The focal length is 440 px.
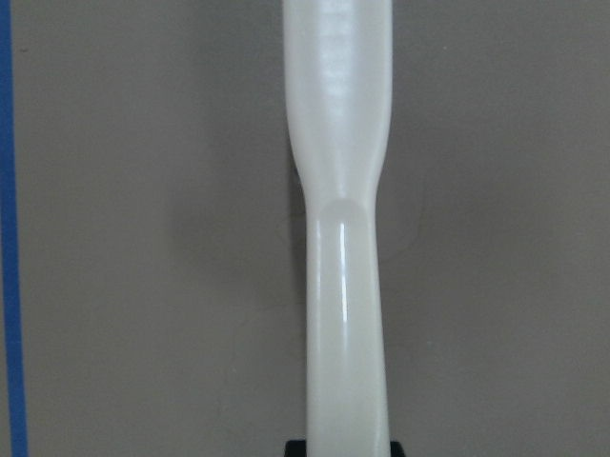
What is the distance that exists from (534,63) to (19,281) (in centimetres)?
31.2

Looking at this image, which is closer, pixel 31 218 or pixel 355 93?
pixel 355 93

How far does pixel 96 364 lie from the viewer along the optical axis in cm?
25.3

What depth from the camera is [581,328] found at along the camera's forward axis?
23.9cm

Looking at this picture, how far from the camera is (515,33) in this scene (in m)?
0.235

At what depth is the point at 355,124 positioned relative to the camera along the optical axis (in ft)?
0.514

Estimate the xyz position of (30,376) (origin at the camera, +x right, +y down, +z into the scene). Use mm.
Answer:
(-160, 87, 256)

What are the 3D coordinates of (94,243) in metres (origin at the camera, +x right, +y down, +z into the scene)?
(-0.120, 0.009, 0.251)

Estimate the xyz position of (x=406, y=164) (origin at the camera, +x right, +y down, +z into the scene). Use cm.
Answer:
(5.5, -3.4, 24.0)

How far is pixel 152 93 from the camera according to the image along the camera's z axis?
0.246m

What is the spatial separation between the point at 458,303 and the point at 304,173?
13.4 cm

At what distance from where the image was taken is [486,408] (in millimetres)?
243

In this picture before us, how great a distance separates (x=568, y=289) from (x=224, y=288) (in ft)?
0.618

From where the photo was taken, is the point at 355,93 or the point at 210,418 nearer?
the point at 355,93

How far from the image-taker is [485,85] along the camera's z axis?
0.237 m

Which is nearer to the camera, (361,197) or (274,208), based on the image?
(361,197)

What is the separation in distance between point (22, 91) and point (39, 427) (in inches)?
7.68

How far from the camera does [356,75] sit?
0.160m

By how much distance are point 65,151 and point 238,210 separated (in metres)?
0.105

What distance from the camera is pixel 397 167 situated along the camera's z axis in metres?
0.241

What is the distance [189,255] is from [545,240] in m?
0.196
